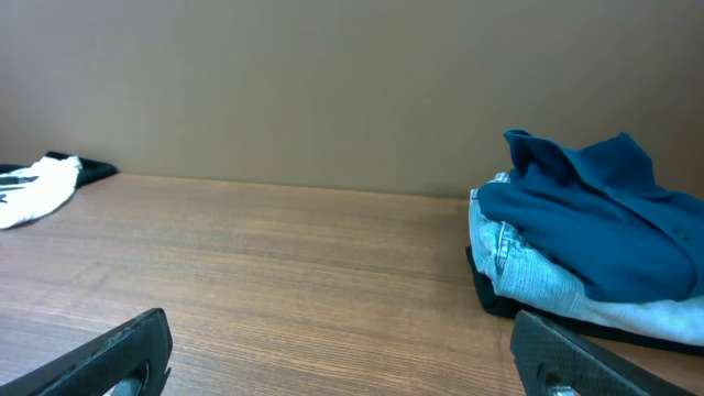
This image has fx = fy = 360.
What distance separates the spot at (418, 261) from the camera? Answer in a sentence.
The spot at (418, 261) is at a depth of 44.7 cm.
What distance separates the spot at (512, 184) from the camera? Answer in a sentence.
The spot at (512, 184) is at a depth of 39.6 cm.
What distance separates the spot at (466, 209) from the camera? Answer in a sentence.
The spot at (466, 209) is at a depth of 57.1 cm.
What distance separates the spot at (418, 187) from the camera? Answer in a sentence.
The spot at (418, 187) is at a depth of 62.2 cm.
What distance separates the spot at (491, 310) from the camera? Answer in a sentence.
The spot at (491, 310) is at a depth of 36.0 cm.
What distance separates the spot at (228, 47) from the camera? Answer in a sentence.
The spot at (228, 47) is at a depth of 57.1 cm.
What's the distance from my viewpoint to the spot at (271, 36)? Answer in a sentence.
From the lens, the spot at (271, 36) is about 55.0 cm away.
